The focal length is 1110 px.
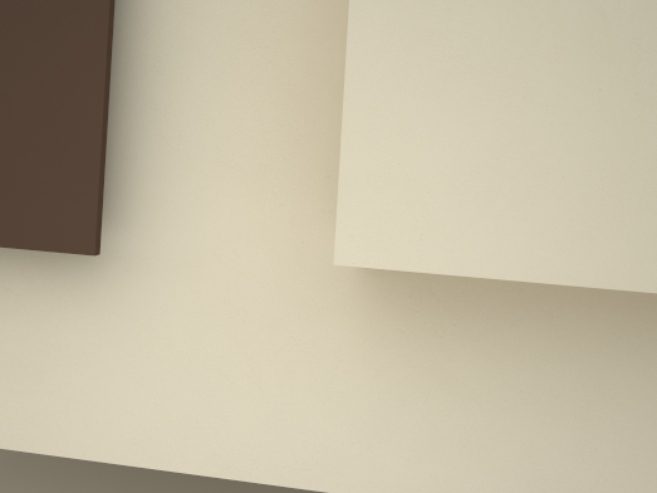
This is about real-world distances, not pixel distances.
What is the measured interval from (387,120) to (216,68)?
60 cm

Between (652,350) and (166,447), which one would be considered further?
(166,447)

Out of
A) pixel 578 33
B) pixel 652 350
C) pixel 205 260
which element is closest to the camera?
pixel 578 33

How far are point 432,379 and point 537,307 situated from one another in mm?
333

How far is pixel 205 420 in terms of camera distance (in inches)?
123

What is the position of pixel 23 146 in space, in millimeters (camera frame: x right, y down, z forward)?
(-839, -272, 3013)

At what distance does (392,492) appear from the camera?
3.06 m

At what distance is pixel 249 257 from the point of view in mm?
3062

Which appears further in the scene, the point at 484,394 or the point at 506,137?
the point at 484,394

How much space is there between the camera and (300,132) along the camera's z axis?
3004 millimetres

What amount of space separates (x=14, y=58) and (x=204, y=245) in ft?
2.41

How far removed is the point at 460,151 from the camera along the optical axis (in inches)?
105

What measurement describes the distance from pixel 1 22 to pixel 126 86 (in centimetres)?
38

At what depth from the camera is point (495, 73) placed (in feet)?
8.61

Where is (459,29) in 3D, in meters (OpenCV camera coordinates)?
(0.31, -0.52, 2.63)

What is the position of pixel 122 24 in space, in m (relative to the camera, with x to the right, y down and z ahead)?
(-0.58, -0.62, 3.06)

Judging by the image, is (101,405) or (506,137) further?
(101,405)

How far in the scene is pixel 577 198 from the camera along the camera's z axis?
8.60 feet

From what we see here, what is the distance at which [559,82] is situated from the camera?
2.60 m

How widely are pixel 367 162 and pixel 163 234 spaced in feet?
2.31

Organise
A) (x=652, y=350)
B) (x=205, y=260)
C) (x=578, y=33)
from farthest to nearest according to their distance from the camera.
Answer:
1. (x=205, y=260)
2. (x=652, y=350)
3. (x=578, y=33)

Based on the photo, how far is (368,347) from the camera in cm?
303

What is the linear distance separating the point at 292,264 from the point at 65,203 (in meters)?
0.64
